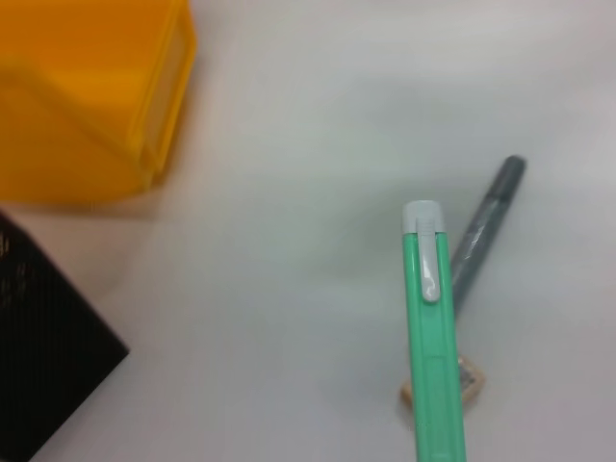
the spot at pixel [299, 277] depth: 0.317 metres
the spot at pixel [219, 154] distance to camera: 0.372 metres
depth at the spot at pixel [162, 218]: 0.349 metres
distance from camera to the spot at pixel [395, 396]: 0.277 metres
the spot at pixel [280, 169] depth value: 0.361 metres
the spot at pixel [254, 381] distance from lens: 0.287 metres
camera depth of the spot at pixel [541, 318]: 0.292 metres
